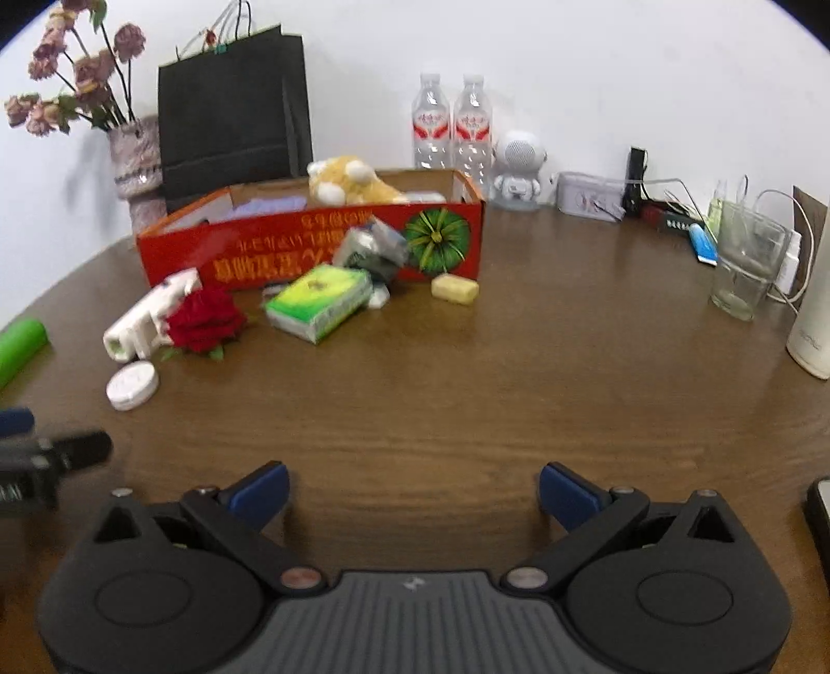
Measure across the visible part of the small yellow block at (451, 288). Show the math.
Real size: about 3.8 cm
Edges: (431, 282), (477, 296)
Size in the image = sqrt((477 - 431)^2 + (296 - 282)^2) = 48 px
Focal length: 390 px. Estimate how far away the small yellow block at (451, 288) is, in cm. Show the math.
Distance = focal length * real size / size in the image = 390 * 3.8 / 48 = 30.9 cm
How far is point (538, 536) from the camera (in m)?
0.14
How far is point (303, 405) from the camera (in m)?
0.20
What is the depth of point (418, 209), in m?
0.28
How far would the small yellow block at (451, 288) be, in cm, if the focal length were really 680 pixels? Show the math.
Distance = focal length * real size / size in the image = 680 * 3.8 / 48 = 53.8 cm
